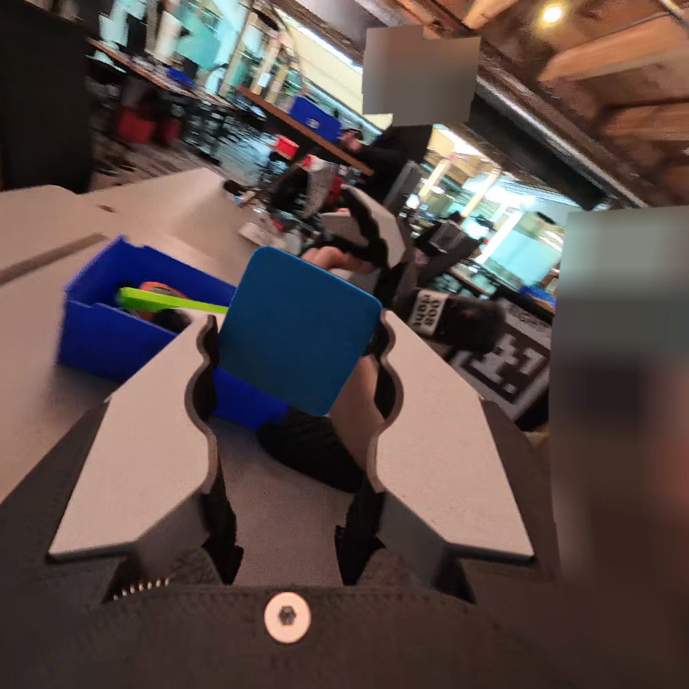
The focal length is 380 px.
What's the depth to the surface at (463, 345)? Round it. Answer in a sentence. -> In camera coordinates, the surface at (463, 345) has a depth of 13 inches.
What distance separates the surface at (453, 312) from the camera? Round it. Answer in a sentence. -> From where the picture was taken, the surface at (453, 312) is about 14 inches away.
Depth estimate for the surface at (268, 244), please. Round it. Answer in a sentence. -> From where the picture was taken, the surface at (268, 244) is about 55 inches away.
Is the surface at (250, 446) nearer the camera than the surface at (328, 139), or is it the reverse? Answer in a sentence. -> Depth-wise, of the surface at (250, 446) and the surface at (328, 139), the nearer is the surface at (250, 446).
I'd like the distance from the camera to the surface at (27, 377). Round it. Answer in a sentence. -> In this image, the depth of the surface at (27, 377) is roughly 15 inches.
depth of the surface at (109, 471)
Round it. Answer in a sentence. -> The distance between the lens and the surface at (109, 471) is 3 inches.
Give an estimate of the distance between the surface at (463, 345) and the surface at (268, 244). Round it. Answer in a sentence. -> The estimated distance from the surface at (268, 244) to the surface at (463, 345) is 46 inches.
